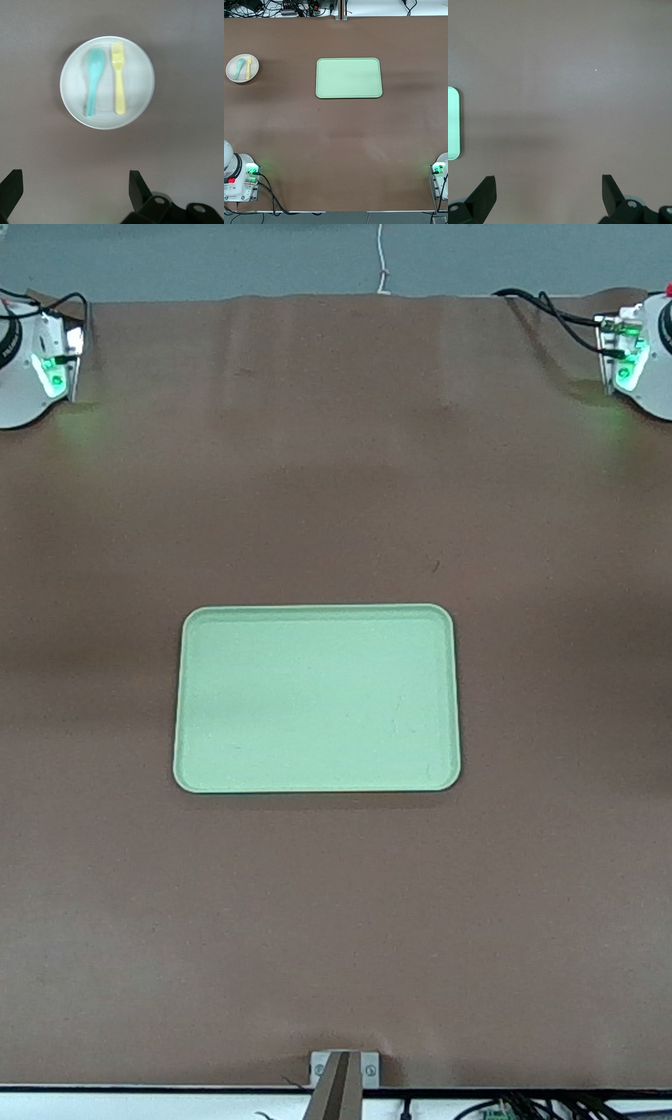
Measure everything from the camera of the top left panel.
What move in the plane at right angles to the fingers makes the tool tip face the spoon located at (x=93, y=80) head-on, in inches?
0.9 inches right and 4.4 inches up, roughly.
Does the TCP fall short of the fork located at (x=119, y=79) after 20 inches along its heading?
no
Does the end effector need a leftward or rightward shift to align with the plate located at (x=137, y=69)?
My answer: right.
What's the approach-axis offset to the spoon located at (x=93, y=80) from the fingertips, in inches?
Approximately 9.0 inches.
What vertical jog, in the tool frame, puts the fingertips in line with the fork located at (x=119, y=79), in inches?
Go 4.6 inches up.
